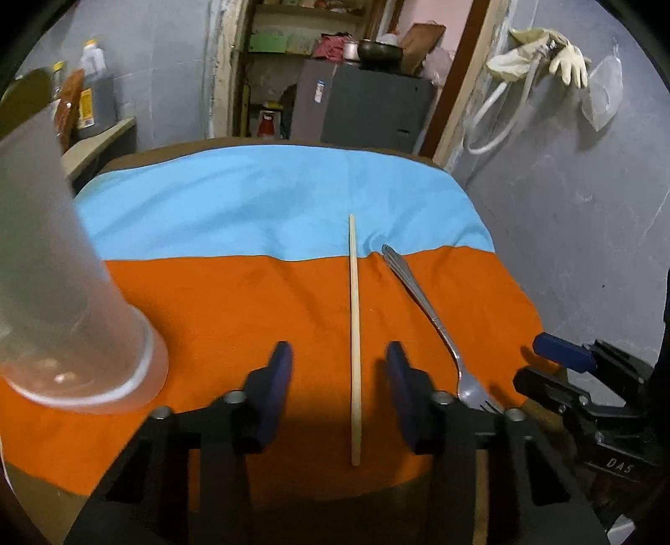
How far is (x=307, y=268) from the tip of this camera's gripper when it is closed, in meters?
0.068

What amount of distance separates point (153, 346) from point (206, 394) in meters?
0.036

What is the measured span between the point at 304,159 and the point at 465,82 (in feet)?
2.460

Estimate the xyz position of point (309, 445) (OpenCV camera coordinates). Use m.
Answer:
(-0.013, 0.076, 0.103)

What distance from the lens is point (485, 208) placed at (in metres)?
0.769

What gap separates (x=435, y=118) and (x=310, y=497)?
3.323ft

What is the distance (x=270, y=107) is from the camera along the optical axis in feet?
4.380

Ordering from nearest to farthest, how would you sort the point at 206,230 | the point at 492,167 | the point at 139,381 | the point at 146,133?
the point at 139,381
the point at 206,230
the point at 146,133
the point at 492,167

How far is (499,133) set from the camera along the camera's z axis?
0.591 meters

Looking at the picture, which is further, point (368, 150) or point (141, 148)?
point (141, 148)

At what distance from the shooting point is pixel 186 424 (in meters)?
0.064

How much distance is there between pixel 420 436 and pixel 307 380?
0.244 ft

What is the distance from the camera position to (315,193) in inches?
8.80

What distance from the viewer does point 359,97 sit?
82.6 centimetres

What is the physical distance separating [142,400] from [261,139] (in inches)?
11.22

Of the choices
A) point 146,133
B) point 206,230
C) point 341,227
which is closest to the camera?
point 206,230

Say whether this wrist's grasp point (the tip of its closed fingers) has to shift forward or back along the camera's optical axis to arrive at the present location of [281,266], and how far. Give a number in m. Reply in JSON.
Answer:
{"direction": "forward", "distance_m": 0.042}

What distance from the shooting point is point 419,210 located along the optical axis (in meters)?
0.252

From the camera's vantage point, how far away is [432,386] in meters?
0.084

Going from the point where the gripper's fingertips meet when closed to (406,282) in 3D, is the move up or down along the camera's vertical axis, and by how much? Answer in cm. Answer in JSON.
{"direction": "up", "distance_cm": 3.5}

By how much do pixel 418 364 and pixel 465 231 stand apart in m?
0.180

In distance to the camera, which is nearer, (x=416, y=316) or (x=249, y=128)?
(x=416, y=316)

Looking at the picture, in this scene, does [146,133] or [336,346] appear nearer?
[336,346]

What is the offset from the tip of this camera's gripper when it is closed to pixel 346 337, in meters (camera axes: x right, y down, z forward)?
(0.006, -0.003, 0.018)

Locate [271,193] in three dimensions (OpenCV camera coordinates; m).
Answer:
(-0.056, -0.077, 0.208)

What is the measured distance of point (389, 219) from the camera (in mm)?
232

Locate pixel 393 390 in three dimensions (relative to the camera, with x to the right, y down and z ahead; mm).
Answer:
(24, 45, 98)
